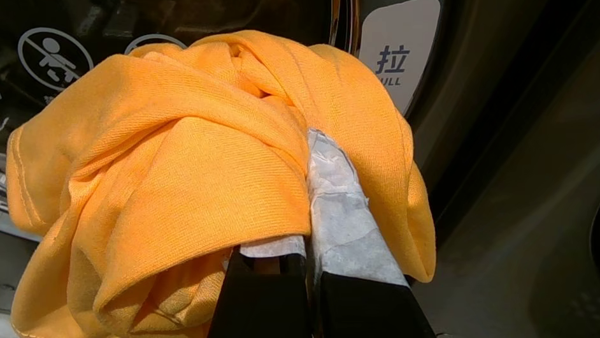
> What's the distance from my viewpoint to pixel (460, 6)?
approx. 0.263m
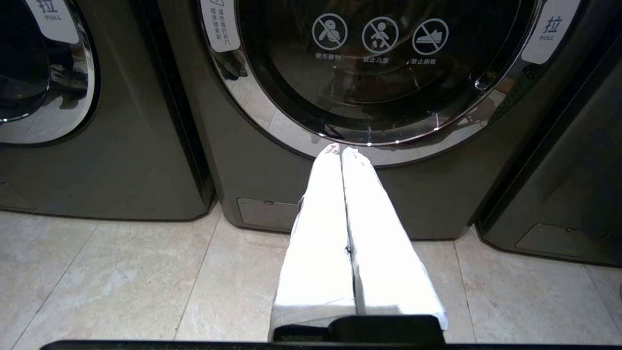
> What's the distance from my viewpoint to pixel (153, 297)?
approx. 0.756m
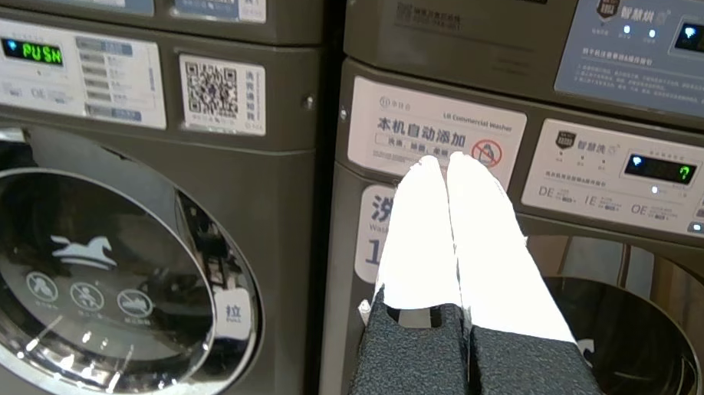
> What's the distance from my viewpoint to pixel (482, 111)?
approx. 0.509m
